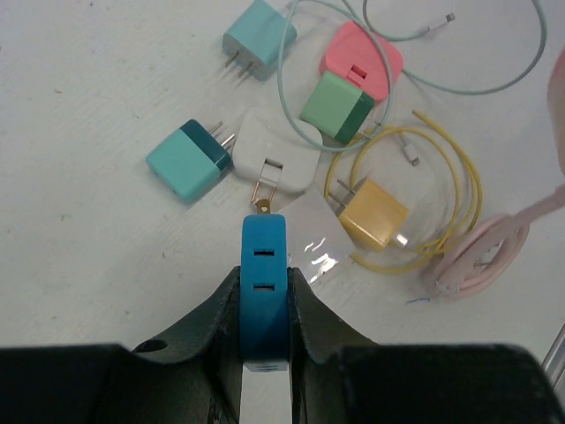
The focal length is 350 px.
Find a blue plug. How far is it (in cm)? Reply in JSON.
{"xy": [265, 243], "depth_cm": 12.4}
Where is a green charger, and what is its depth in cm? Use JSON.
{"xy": [335, 106], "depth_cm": 26.0}
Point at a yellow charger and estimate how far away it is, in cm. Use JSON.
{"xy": [373, 212], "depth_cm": 25.7}
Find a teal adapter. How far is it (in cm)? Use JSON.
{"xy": [186, 159], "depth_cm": 23.2}
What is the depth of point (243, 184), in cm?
26.5
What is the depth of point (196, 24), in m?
0.274
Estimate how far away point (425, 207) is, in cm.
30.6
